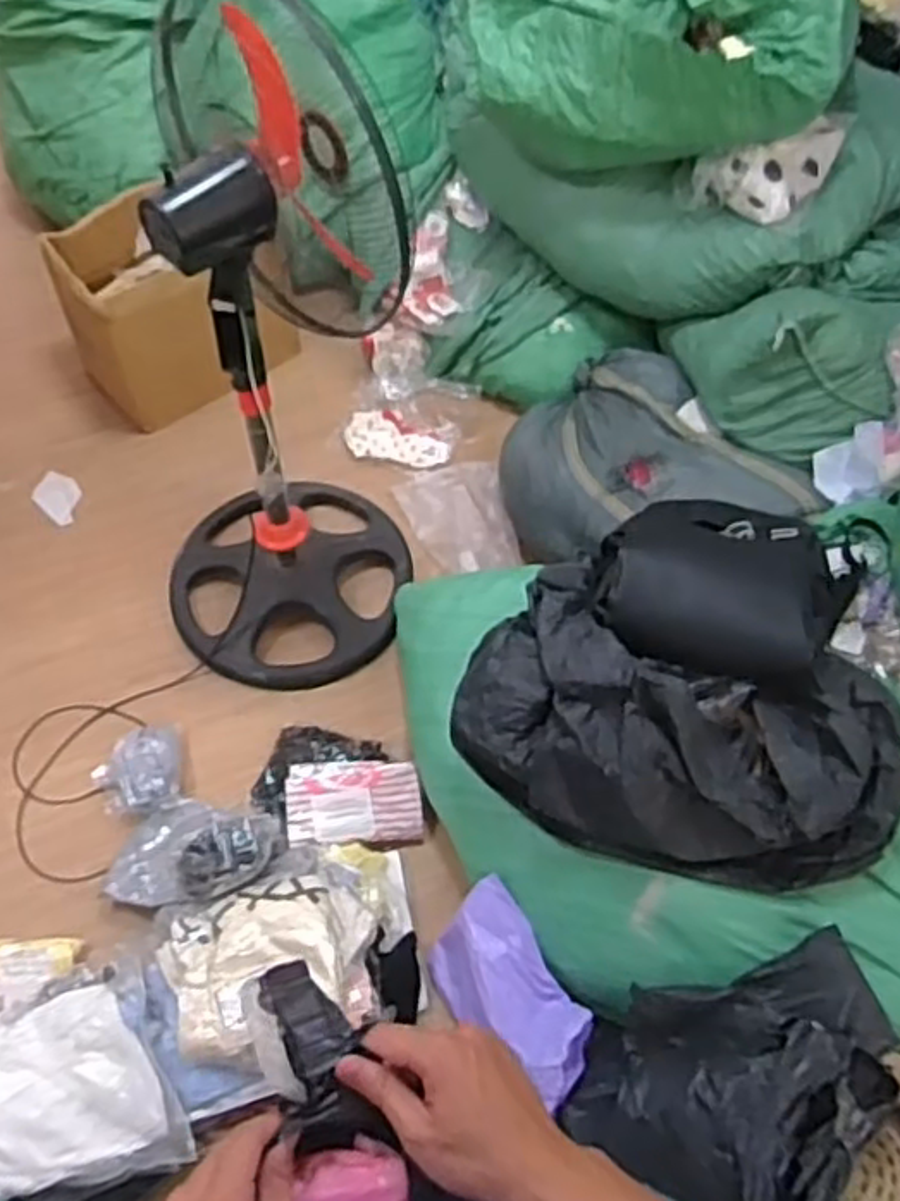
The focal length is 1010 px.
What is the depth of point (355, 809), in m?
1.69
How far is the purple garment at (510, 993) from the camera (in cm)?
148.0
